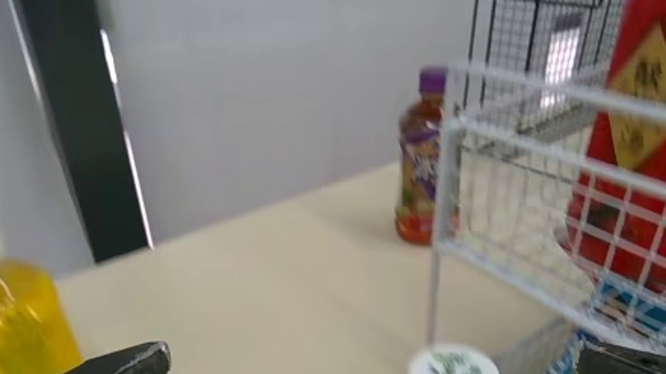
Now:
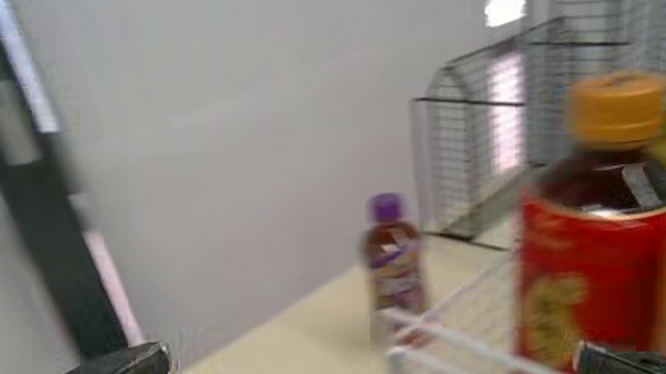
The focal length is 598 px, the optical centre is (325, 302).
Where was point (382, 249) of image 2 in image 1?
[426, 125]
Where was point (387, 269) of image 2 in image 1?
[426, 146]
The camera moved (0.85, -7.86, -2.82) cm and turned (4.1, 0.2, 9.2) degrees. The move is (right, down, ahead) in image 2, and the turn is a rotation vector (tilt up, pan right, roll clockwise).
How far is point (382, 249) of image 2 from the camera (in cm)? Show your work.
Match in image 1: (426, 125)
Lens distortion: small
Without the rotation = (426, 125) rotated by (-4.1, -0.2, -9.2) degrees = (396, 157)
Parallax in y = 157 - 249 = -92 px
Pixels from centre = 157 - 302 = -145 px
Depth = (focal length * move down - pixels from centre * move ahead) / parallax = (598 * (-7.86) - (-145) * (-2.82)) / (-92) = (-4700.28 - 408.9) / (-92) = -5109.18 / (-92) = 55.5 cm
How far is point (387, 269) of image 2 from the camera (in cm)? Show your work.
Match in image 1: (426, 146)
Lens distortion: small
Without the rotation = (426, 146) rotated by (-4.1, -0.2, -9.2) degrees = (400, 177)
Parallax in y = 177 - 269 = -92 px
Pixels from centre = 177 - 302 = -125 px
Depth = (focal length * move down - pixels from centre * move ahead) / parallax = (598 * (-7.86) - (-125) * (-2.82)) / (-92) = (-4700.28 - 352.5) / (-92) = -5052.78 / (-92) = 54.9 cm
